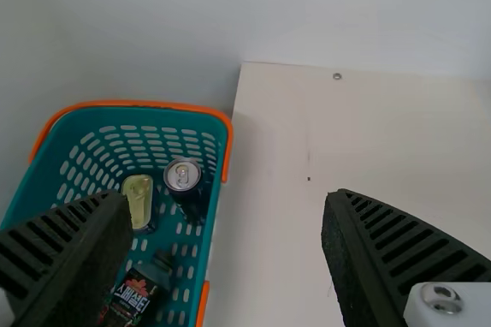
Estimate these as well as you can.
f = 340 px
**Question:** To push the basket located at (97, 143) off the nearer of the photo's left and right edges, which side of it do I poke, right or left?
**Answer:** Right.

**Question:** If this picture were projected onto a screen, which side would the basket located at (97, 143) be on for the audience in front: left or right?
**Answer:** Left.

